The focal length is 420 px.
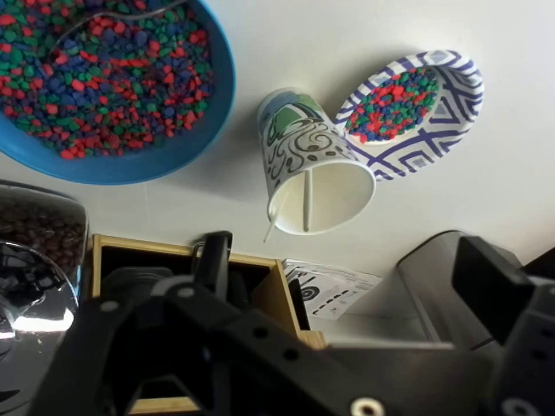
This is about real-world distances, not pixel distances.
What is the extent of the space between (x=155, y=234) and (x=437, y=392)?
17.30 inches

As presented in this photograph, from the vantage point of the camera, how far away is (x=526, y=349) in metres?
0.088

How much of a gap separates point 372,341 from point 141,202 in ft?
1.980

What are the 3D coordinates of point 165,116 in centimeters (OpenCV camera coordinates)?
(-8.8, -7.1, 32.7)

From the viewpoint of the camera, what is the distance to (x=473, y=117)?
415 millimetres

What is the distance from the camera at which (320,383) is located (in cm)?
7.4

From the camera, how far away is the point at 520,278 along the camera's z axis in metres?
0.130

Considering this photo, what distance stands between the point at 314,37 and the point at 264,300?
37.0 centimetres

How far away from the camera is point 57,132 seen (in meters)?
0.301

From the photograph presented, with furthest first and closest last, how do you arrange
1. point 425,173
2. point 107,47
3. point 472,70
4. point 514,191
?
point 514,191, point 425,173, point 472,70, point 107,47

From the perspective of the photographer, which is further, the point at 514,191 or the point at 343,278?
the point at 343,278

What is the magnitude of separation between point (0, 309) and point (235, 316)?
0.278 m

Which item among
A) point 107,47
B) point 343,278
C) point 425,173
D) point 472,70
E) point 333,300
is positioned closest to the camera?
point 107,47

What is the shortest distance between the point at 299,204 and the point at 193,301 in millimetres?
251

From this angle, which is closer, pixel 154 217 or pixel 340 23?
pixel 340 23

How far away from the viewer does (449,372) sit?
9.0cm

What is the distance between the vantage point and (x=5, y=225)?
0.314m

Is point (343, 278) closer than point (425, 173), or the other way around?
point (425, 173)

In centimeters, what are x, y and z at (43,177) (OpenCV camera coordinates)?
(-21.8, -2.8, 38.7)

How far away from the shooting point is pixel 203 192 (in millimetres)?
451

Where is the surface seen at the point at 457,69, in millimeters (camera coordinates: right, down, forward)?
(153, -118, 369)

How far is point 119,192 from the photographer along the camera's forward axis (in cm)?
42.3

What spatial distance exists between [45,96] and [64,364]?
0.256 metres
